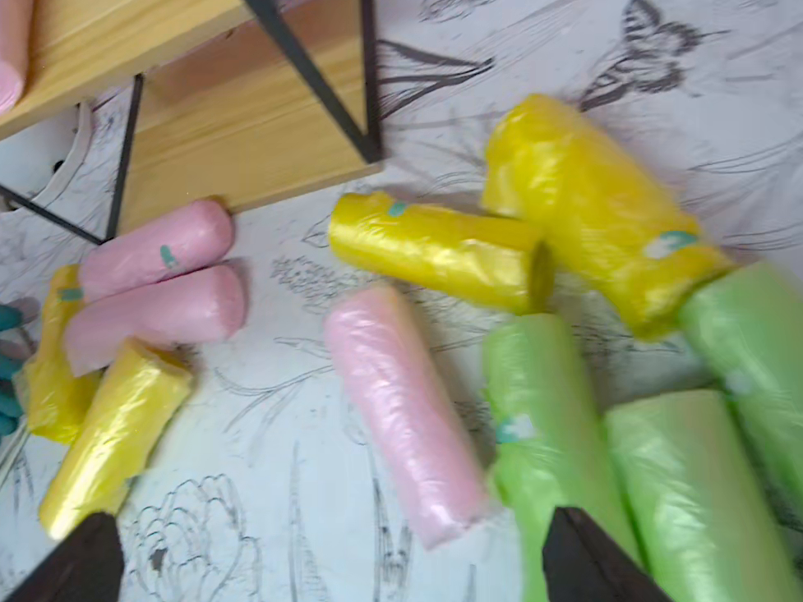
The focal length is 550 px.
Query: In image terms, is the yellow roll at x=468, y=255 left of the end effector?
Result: no
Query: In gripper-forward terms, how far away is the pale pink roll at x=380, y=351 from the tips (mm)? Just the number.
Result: 197
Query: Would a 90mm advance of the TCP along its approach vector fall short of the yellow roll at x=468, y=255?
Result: yes
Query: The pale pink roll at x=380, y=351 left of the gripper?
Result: no
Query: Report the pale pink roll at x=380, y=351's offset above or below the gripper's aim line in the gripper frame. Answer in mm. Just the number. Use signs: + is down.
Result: 117
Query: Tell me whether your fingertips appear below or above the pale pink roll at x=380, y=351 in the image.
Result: below
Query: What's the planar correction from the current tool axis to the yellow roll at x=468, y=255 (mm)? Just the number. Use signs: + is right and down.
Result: [76, 67]
